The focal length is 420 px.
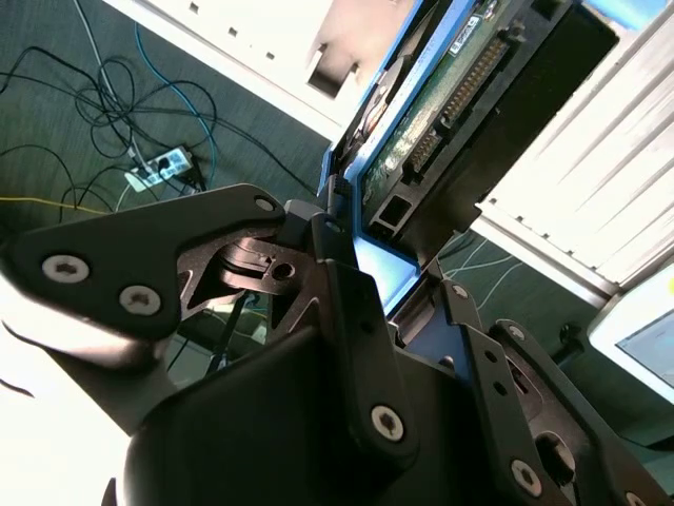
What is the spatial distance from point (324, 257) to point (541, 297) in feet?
5.38

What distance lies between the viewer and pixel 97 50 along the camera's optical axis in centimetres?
116.8

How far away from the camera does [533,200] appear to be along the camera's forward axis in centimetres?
45.5

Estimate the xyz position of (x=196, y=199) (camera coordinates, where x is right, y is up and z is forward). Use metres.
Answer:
(-0.033, 0.012, 0.099)

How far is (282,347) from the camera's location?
0.08 metres

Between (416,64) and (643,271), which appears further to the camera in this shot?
(643,271)

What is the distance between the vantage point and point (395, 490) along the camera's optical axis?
0.07m

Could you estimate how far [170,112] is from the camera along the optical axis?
4.102ft

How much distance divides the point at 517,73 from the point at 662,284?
0.49 meters

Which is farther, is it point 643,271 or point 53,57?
point 53,57

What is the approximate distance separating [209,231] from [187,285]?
13mm

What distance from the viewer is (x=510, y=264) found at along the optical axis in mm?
1471

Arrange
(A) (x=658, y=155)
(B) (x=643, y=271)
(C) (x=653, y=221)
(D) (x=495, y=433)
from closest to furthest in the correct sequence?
1. (D) (x=495, y=433)
2. (A) (x=658, y=155)
3. (C) (x=653, y=221)
4. (B) (x=643, y=271)

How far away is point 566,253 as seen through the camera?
48.8cm

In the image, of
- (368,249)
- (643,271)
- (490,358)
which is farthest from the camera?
(643,271)

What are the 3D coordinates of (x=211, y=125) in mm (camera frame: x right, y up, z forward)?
(-380, 381, 1267)

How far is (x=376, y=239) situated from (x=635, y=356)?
1.813 ft

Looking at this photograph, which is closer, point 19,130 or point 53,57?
point 53,57

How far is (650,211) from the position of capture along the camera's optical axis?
0.45 meters

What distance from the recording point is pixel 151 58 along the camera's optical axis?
3.846 ft

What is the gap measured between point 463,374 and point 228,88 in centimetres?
126.4

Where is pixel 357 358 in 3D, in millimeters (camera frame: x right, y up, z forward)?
(4, -20, 77)

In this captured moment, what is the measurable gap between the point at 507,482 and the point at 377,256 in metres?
0.07
